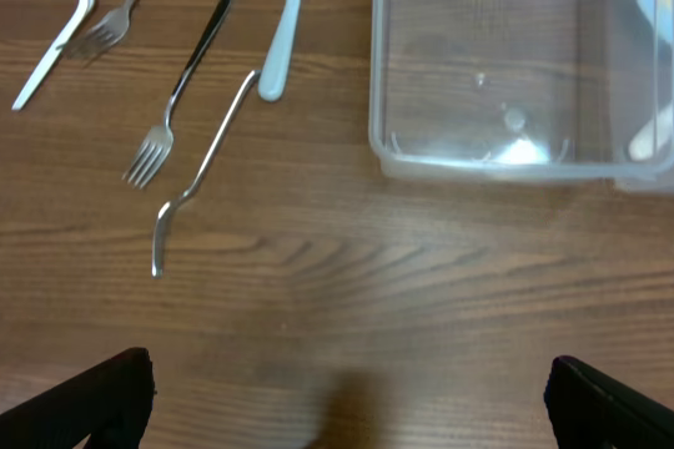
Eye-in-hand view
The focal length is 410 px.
finger alignment to the bent white utensil at (46, 62) (centimeters; use signs: + is right and down):
(-26.7, -4.6)
the bent white utensil at (46, 62) along-axis offset from the gripper tips (centimeters):
30.6
